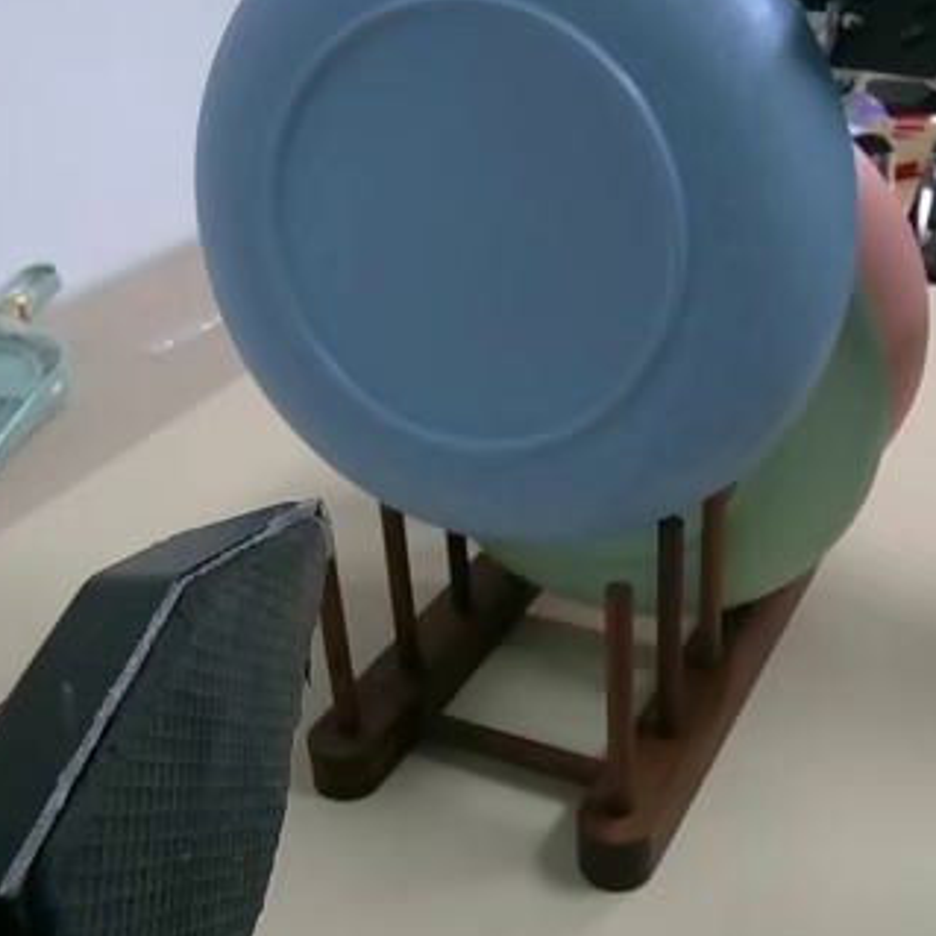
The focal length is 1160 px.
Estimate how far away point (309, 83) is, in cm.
27.1
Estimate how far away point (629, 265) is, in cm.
26.0
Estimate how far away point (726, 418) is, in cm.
27.4
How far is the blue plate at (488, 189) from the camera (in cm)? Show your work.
Physical size ~ 16.6 cm
Edge pixels: (222, 45), (820, 370)
Apparent size = sqrt((820 - 222)**2 + (370 - 45)**2) = 681 px
Distance = focal length * physical size / apparent size = 1160 * 16.6 / 681 = 28.3 cm
